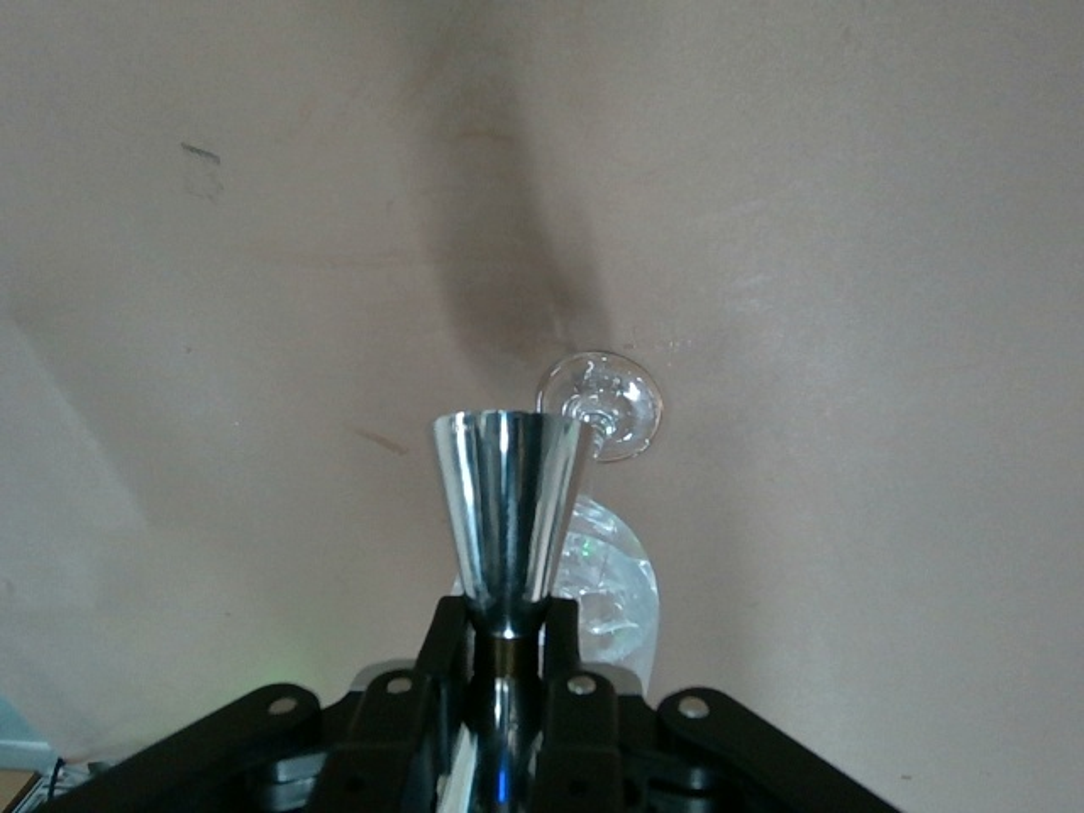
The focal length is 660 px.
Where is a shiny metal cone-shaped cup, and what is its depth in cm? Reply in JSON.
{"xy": [510, 464], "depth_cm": 14.0}
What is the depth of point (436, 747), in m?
0.118
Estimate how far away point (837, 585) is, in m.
0.397
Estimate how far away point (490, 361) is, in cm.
35.7
